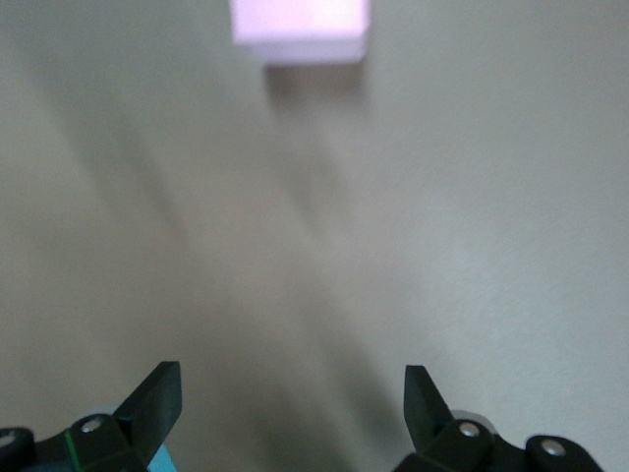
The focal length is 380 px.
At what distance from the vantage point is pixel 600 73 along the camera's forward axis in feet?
0.733

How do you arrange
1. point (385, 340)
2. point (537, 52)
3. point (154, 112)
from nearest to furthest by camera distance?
1. point (537, 52)
2. point (154, 112)
3. point (385, 340)

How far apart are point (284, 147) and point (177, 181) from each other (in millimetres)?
77

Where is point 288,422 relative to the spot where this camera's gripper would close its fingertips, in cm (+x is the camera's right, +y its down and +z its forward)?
(-1.3, 8.1, 13.5)

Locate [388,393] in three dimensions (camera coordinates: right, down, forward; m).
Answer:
(0.054, 0.116, 0.286)

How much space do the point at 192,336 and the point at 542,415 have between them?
268mm

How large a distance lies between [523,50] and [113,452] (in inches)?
10.65

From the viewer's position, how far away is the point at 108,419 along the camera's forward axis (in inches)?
4.22

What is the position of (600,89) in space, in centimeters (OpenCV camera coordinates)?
(16.9, -9.0, 22.6)

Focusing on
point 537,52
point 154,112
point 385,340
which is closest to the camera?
point 537,52

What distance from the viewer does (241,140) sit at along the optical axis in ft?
0.814

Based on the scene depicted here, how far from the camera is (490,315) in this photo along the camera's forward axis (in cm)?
26.5

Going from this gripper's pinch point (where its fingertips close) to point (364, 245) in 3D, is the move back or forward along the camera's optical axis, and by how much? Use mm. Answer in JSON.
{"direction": "forward", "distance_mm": 95}

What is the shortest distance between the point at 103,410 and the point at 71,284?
4.30 inches

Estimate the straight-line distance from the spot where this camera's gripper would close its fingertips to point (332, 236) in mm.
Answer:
117

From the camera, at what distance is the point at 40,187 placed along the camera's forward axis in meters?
0.267

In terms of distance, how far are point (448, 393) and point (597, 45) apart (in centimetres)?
24.5

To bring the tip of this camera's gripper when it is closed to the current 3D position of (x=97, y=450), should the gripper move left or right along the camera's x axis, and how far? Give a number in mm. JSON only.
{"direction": "left", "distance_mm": 43}

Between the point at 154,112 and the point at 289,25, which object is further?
the point at 154,112

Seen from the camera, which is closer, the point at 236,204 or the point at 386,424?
the point at 236,204

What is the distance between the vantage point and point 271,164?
0.251m

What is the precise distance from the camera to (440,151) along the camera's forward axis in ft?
0.790

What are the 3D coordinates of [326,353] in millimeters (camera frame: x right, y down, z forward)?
(7, 84, 282)

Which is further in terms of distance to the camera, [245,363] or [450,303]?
[245,363]

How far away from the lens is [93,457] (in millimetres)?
87

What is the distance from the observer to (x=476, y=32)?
8.77 inches
